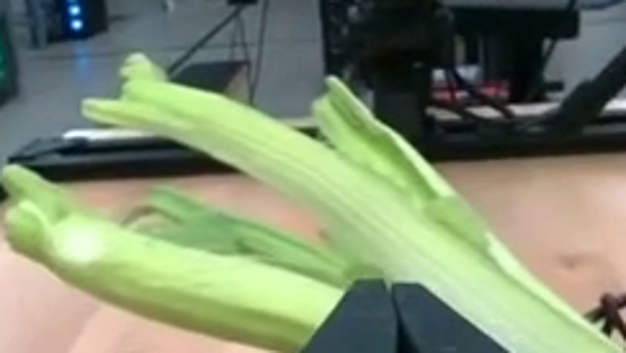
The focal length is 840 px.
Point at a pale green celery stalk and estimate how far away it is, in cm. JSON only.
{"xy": [217, 295], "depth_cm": 18.5}
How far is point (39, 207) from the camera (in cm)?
20.2
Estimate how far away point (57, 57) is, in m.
5.794
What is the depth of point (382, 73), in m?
0.749
